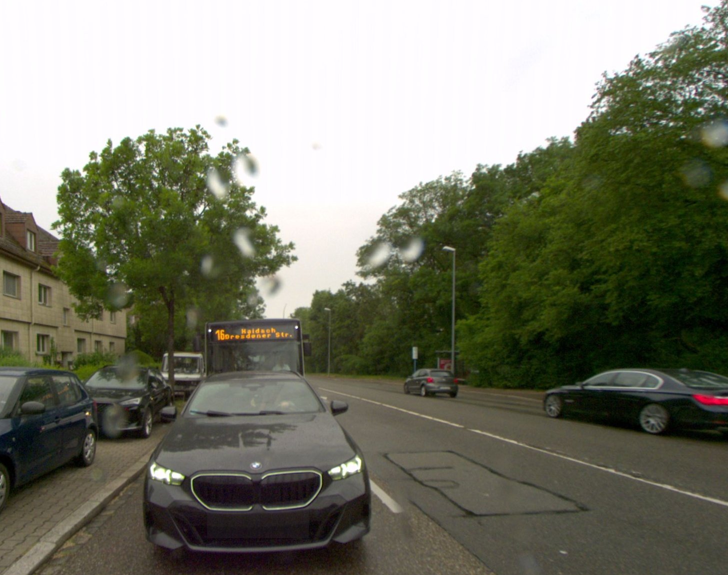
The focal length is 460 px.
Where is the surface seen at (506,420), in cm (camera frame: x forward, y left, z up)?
(1391, -389, -387)

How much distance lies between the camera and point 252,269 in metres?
15.1

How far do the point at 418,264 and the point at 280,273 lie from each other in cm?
4068

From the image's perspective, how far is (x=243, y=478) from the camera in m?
3.11

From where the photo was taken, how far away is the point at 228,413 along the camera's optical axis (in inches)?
220

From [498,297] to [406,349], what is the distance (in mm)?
20719

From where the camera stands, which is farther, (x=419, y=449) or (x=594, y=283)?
(x=594, y=283)

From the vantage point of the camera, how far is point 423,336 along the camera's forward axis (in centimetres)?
5550

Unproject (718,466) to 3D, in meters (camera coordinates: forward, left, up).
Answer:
(8.21, -5.36, -2.89)

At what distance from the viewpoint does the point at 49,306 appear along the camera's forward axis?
22.0 m

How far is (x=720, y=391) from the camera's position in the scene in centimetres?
1031

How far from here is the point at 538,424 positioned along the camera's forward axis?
506 inches

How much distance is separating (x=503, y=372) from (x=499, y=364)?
590 mm

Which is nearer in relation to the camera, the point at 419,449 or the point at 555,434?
the point at 419,449

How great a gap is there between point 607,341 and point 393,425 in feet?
58.5

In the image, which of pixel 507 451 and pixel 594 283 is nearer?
pixel 507 451

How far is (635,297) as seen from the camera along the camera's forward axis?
20960mm

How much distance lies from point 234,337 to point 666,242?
45.5 ft

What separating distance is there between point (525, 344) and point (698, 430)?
21075 millimetres

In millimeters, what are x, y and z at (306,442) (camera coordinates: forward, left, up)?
(3877, 517, -1362)

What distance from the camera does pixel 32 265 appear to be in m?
19.4

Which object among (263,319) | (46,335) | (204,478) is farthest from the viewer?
(263,319)

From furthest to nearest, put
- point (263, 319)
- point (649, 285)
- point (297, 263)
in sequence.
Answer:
point (263, 319) > point (649, 285) > point (297, 263)
